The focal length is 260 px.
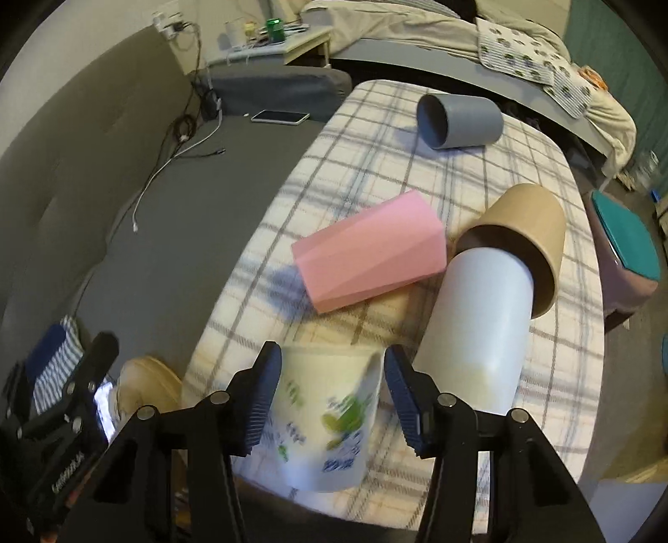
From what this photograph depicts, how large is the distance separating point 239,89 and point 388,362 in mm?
853

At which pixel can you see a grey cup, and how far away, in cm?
(460, 121), 22.9 cm

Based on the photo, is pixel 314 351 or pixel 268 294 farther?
pixel 268 294

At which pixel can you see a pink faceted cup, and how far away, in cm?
[371,256], 15.7 cm

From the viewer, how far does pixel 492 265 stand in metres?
0.136

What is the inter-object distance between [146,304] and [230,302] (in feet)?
1.238

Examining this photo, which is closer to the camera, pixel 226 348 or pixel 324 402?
pixel 324 402

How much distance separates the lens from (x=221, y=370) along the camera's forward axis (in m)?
0.179

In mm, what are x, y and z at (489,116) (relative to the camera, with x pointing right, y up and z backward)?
(187, 189, -232)

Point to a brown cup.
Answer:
(533, 217)

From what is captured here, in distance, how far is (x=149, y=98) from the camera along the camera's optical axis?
0.478 meters

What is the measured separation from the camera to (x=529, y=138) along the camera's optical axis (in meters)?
0.305

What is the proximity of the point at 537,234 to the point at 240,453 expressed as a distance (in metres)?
0.185

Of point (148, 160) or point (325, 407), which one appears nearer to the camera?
point (325, 407)

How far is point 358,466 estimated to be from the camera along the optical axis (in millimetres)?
112

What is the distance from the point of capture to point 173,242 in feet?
1.601

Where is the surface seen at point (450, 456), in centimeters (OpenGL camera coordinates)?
(3.0, -4.7, -4.9)

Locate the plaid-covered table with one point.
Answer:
[376,138]

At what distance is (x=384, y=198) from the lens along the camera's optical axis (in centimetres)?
24.5

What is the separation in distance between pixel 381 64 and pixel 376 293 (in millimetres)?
1441

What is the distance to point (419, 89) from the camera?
1.190 feet
